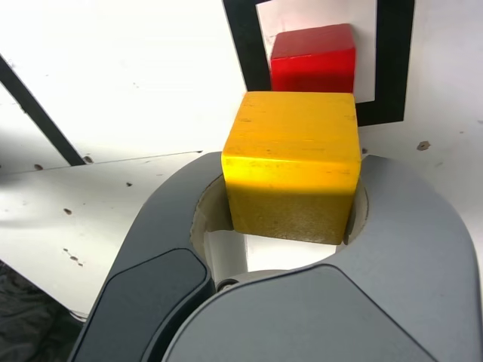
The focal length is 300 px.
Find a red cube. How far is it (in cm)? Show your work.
Pixel: (312, 59)
Endpoints: (271, 58), (355, 58)
Apparent size = 355 - 271 = 84 px
Physical size ≈ 3.9 cm
Distance = focal length * physical size / apparent size = 300 * 3.9 / 84 = 13.9 cm
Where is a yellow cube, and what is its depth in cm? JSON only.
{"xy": [290, 156], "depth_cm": 8.6}
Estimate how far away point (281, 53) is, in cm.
14.3
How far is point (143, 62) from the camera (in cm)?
19.6
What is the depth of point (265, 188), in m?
0.09
